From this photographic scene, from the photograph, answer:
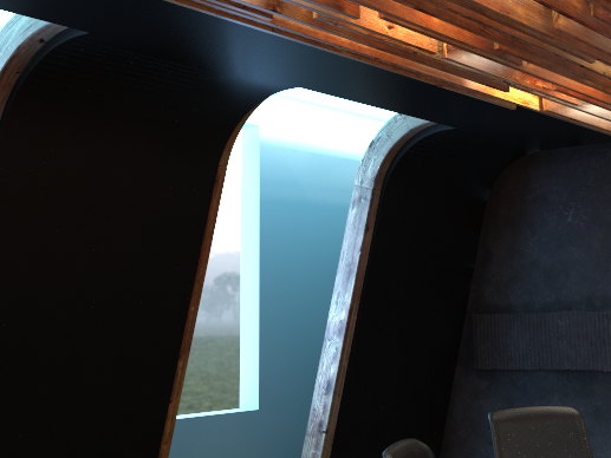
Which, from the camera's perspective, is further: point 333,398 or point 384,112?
point 384,112

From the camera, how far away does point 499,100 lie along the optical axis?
19.5 feet

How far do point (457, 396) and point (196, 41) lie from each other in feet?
16.4

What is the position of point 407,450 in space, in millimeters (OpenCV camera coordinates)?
(406, 866, 4281)

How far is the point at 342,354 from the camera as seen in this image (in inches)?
306

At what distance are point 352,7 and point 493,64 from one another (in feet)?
4.29

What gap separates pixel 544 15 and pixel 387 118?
5.31 metres

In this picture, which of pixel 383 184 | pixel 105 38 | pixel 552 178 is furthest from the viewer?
pixel 552 178

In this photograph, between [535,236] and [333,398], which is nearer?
[333,398]

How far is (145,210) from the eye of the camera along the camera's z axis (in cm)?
600

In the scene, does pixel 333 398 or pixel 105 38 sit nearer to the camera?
pixel 105 38

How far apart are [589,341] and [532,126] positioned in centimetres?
192

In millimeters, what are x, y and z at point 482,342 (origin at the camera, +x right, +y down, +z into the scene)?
(1485, 939, 8858)

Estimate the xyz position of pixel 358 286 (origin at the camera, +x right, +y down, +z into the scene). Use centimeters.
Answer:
(39, 41, 776)

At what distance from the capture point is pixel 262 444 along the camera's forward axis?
8.34 metres

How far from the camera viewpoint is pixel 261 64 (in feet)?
17.8

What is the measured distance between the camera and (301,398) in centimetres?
874

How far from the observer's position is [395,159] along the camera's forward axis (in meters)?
7.67

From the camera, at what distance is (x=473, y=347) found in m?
8.94

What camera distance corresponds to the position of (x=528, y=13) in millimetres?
4303

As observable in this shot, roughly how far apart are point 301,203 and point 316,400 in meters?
1.78

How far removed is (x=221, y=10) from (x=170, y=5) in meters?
0.40

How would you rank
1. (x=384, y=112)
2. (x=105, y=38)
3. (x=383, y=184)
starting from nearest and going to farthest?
(x=105, y=38) < (x=383, y=184) < (x=384, y=112)
